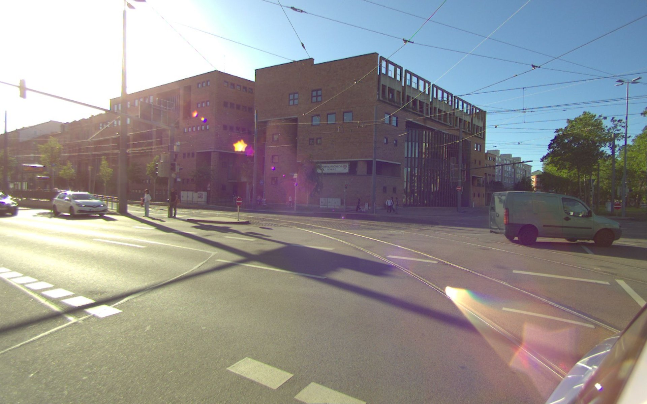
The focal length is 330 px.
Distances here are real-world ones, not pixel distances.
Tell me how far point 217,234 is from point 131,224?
21.8 feet

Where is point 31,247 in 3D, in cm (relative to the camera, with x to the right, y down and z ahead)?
(-807, 133, 939)

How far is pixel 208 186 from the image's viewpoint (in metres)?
52.2

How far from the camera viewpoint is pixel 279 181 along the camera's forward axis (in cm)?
5195

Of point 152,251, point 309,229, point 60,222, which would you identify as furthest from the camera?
point 60,222

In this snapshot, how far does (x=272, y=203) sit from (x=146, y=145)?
3481 cm

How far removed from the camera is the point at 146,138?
6795 centimetres

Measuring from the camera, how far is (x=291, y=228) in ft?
48.8

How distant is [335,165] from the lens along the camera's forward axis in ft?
155

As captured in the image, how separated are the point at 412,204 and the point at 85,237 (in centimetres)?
4663

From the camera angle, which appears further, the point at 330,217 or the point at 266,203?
the point at 266,203

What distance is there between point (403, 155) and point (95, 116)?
232ft

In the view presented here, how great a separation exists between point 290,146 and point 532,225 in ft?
142

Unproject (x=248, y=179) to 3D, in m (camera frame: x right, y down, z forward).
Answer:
(-10.43, -2.57, 49.16)

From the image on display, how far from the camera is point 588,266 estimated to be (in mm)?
7566

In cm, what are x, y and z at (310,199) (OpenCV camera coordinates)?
(-133, 14, 4897)

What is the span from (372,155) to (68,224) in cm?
3472

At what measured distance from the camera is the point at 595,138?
45102 mm

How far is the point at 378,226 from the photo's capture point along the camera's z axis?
16916 millimetres

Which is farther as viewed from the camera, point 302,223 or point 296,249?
point 302,223

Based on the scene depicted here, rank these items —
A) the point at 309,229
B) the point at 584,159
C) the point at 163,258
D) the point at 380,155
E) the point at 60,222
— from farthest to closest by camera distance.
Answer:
the point at 584,159
the point at 380,155
the point at 60,222
the point at 309,229
the point at 163,258

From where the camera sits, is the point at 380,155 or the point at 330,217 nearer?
the point at 330,217

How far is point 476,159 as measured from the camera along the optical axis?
68.3 meters
